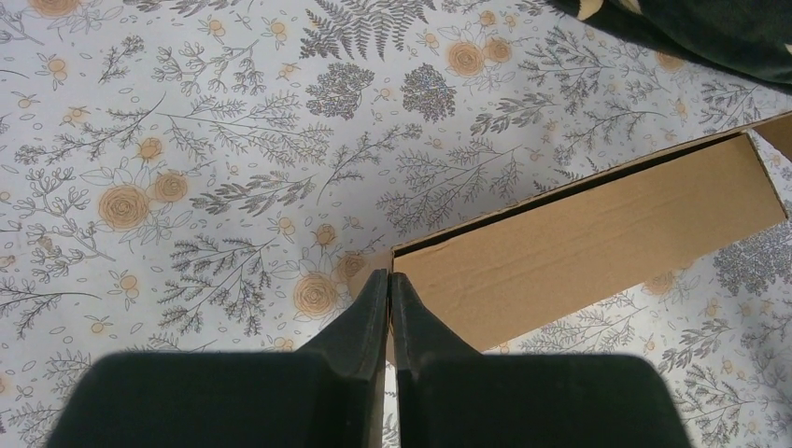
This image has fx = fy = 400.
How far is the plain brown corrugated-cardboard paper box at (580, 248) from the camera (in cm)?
21.5
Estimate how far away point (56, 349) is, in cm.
32.2
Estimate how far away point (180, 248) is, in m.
0.349
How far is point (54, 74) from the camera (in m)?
0.348
